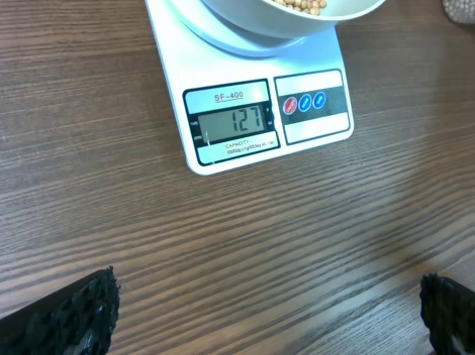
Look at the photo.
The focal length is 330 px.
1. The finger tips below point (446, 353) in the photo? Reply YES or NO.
NO
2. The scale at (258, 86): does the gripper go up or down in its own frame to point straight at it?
up
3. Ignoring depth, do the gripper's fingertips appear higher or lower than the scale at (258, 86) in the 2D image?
lower
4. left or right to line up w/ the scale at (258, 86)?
left
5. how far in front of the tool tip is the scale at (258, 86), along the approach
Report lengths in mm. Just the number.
186
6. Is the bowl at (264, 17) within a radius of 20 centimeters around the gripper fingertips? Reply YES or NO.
YES
